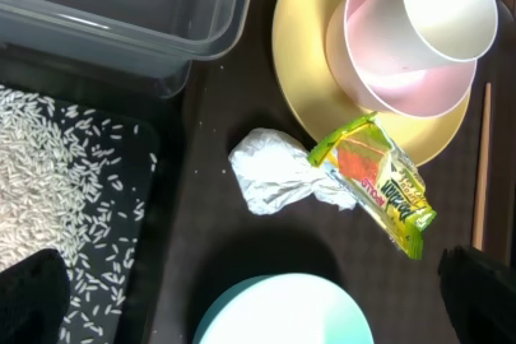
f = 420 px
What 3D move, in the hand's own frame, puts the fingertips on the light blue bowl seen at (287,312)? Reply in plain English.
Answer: The move that takes the tool tip to the light blue bowl, in its own frame, is 1.0 inches to the right, 6.4 inches down and 4.7 inches forward.
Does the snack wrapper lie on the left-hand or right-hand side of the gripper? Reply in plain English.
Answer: To bring the tool in line with the snack wrapper, nudge it right.
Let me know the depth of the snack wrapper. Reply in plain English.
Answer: The depth of the snack wrapper is 11.0 inches.
